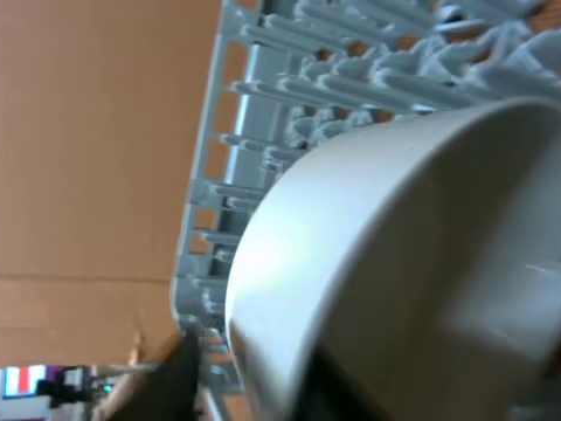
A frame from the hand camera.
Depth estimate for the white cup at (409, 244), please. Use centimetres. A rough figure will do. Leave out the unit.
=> 15
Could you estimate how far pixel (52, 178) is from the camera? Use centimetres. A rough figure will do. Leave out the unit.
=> 46
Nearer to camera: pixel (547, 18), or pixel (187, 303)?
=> pixel (547, 18)
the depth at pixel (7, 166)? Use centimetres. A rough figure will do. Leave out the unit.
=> 44
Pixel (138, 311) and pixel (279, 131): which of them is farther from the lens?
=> pixel (138, 311)
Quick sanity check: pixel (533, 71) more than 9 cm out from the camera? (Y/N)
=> Y
